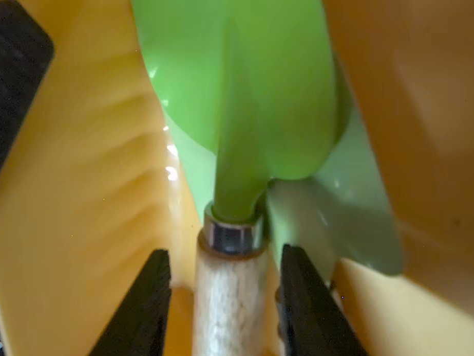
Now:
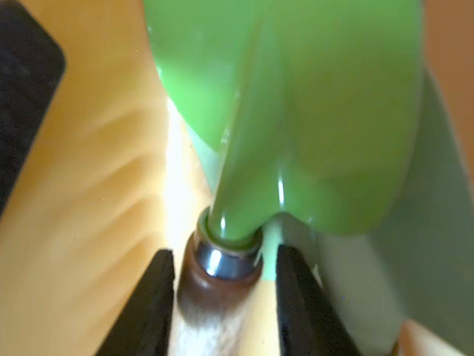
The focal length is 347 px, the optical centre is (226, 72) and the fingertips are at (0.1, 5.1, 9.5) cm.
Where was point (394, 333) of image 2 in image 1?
[331, 267]
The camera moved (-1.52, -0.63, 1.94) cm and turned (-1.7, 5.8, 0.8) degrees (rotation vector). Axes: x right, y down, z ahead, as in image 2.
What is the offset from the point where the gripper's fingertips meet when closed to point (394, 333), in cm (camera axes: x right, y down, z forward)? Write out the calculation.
Match in image 1: (331, 267)
Lens distortion: small
With the camera's turn undone = (331, 267) rotated by (1.7, -5.8, -0.8) degrees = (295, 248)
Shift in x = 295 - 394 = -99 px
Pixels from centre = 295 - 226 = 69 px
Depth = (focal length * move right - pixels from centre * move ahead) / shift = (347 * (-1.52) - 69 * 1.94) / (-99) = (-527.44 - 133.86) / (-99) = -661.3 / (-99) = 6.7 cm
Right of the camera ≈ 3.3 cm
Down from the camera ≈ 4.7 cm
From the fingertips = (right, down, depth) - fingertips = (3.3, 4.7, 6.7) - (0.1, 5.1, 9.5) = (3.2, -0.4, -2.8) cm
Would closing now pinch that exact spot? maybe
